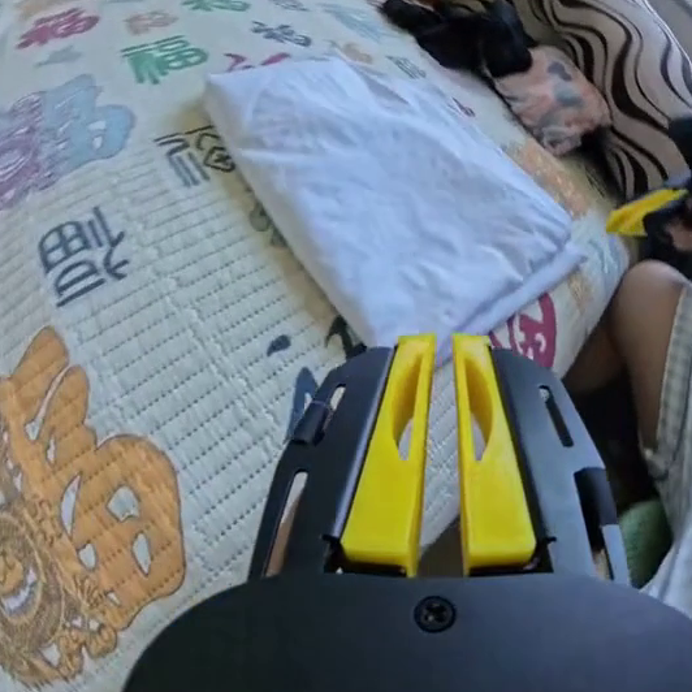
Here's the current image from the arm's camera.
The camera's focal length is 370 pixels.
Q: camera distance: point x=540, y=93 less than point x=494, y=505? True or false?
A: False.
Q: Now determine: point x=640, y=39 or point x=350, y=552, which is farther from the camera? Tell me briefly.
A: Measured from the camera, the farther of point x=640, y=39 and point x=350, y=552 is point x=640, y=39.
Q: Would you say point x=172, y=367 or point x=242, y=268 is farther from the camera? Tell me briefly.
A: Comparing point x=172, y=367 with point x=242, y=268, the object at greater depth is point x=242, y=268.
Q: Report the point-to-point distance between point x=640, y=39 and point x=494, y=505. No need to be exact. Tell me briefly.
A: Between point x=640, y=39 and point x=494, y=505, the distance is 1017 mm.
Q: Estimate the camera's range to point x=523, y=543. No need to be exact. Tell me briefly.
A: The z-distance from the camera to point x=523, y=543 is 57 mm.
